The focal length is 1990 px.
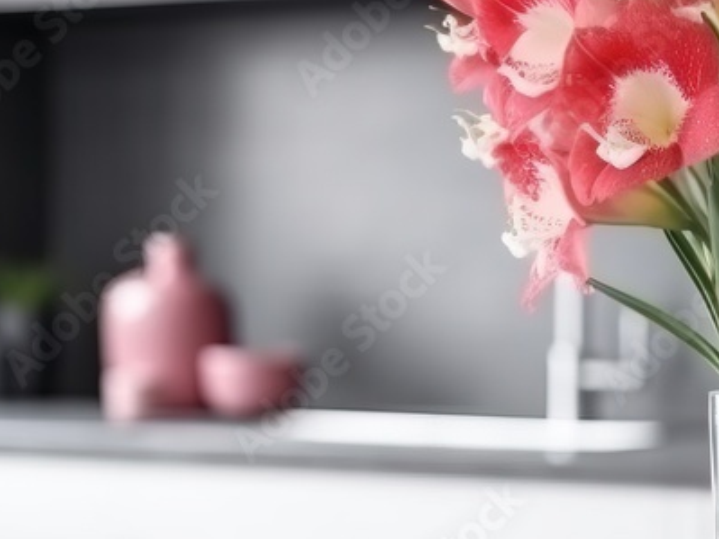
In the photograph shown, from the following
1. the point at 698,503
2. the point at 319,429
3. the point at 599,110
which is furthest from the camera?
the point at 319,429

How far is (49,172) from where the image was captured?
153 inches

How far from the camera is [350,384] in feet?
11.6

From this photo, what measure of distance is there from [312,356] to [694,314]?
28.0 inches

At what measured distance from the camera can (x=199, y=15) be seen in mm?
3675

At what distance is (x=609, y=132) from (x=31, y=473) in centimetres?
229

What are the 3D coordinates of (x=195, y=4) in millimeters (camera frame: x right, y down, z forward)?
(-285, -462, 3537)

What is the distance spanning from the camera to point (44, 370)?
3.80 meters

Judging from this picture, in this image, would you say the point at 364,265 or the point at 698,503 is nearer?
the point at 698,503

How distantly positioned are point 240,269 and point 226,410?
0.44 m

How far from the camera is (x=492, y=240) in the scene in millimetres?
3417

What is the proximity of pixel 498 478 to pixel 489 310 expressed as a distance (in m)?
0.88

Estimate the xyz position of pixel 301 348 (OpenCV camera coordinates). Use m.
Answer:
(-0.10, 0.14, 3.60)

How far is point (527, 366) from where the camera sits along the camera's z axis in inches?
133

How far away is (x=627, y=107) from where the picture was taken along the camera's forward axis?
80cm

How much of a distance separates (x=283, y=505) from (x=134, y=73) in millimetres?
1290

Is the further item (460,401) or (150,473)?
(460,401)

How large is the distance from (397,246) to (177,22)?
62 cm

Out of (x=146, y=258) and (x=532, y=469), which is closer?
(x=532, y=469)

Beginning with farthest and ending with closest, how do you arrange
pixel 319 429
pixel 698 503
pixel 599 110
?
pixel 319 429, pixel 698 503, pixel 599 110

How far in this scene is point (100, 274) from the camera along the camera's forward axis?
3842 mm

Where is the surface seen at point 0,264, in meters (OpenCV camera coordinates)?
(-0.67, -0.01, 3.82)

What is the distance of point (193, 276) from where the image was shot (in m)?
3.42
